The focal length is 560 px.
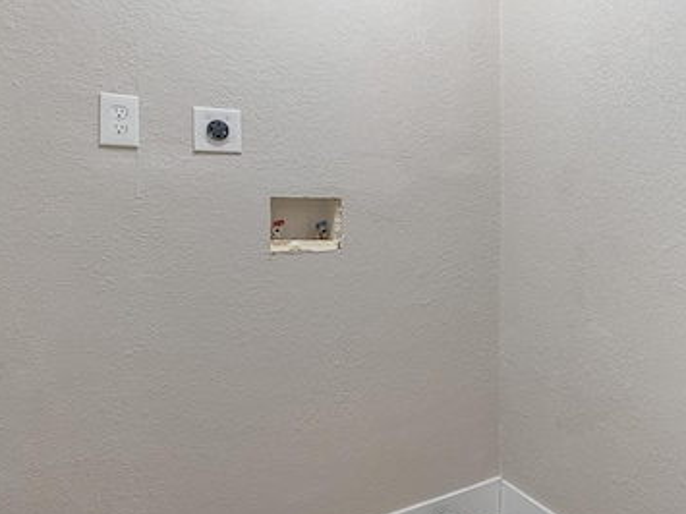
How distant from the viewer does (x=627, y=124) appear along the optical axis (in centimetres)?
129

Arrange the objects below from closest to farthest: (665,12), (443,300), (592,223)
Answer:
(665,12) < (592,223) < (443,300)

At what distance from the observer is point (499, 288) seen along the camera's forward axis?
71.0 inches

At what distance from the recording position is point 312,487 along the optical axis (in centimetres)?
161

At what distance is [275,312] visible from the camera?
1.54 meters

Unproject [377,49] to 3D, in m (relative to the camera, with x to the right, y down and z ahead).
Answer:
(0.11, -0.60, 1.59)

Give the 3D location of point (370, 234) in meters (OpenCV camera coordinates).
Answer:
(0.09, -0.07, 1.62)

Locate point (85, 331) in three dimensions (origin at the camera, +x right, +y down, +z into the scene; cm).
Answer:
(-56, 16, 139)

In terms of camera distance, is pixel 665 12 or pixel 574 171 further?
pixel 574 171

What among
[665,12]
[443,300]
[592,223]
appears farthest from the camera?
[443,300]

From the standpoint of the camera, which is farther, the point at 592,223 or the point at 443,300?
the point at 443,300

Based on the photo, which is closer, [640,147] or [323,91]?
[640,147]

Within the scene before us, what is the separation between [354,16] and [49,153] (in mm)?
832

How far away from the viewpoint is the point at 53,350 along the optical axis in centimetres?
137

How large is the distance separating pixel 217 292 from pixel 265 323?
0.15 meters

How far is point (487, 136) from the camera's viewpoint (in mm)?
1744

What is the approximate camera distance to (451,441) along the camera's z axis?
5.82ft

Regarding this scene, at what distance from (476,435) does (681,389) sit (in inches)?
29.8

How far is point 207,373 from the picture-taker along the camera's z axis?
4.89 feet

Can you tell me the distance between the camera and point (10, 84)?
50.7 inches

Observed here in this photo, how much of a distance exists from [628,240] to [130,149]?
1.22 meters

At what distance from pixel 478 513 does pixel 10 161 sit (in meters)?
1.62

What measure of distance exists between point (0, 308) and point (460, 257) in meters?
1.16
